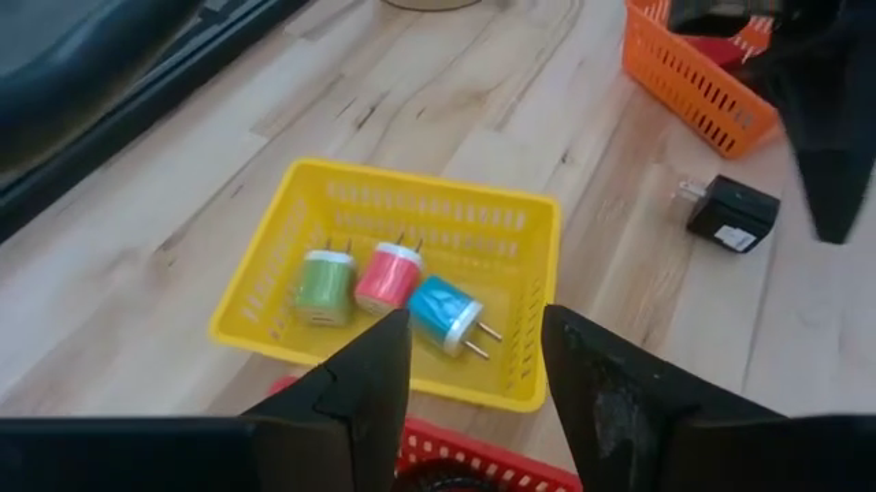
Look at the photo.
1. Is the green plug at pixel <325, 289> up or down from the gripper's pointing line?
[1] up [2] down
[2]
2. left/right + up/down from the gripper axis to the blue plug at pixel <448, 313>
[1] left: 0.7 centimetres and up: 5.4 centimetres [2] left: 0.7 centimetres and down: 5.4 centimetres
[2]
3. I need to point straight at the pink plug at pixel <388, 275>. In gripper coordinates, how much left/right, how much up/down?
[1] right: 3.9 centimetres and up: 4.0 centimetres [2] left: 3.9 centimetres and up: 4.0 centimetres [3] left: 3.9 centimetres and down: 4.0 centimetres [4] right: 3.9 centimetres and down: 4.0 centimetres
[3]
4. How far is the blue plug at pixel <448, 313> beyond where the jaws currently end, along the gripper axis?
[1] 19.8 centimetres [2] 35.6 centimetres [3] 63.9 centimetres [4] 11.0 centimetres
[4]
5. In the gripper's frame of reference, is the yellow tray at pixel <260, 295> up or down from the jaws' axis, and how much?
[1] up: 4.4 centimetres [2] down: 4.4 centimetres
[2]
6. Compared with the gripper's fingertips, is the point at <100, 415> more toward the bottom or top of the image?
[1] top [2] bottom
[2]
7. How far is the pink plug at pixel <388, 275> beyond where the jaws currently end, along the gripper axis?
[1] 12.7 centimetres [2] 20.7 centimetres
[1]
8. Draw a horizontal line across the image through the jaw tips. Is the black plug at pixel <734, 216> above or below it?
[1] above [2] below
[1]
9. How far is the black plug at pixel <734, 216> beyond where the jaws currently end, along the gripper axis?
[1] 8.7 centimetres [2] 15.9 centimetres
[2]
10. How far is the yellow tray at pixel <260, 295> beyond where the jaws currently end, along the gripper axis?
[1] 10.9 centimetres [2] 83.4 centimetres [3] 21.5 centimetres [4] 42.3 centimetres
[1]
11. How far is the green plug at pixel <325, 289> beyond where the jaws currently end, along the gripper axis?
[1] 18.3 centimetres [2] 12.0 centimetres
[2]
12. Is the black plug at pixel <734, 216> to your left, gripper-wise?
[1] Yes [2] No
[2]
